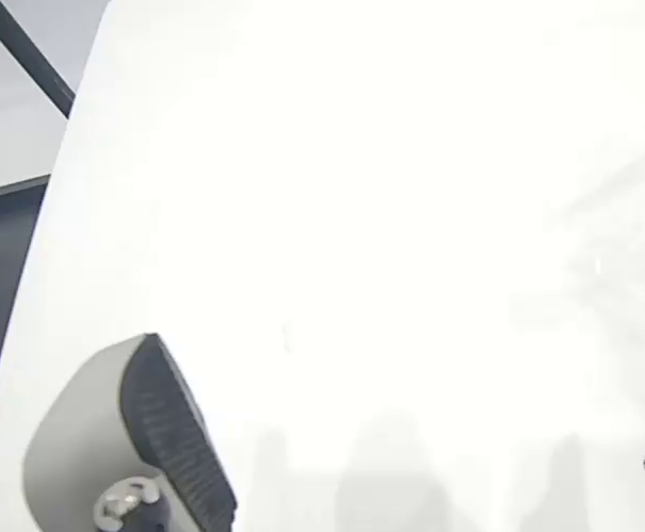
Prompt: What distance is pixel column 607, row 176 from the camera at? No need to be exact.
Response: It's about 9 inches away.

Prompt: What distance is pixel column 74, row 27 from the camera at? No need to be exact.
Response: It's about 72 inches away.

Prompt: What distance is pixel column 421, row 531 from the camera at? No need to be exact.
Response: It's about 7 inches away.

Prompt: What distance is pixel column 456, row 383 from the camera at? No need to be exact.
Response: It's about 8 inches away.

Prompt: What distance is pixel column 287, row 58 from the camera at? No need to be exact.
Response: It's about 14 inches away.

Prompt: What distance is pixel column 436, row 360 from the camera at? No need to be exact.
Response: It's about 8 inches away.

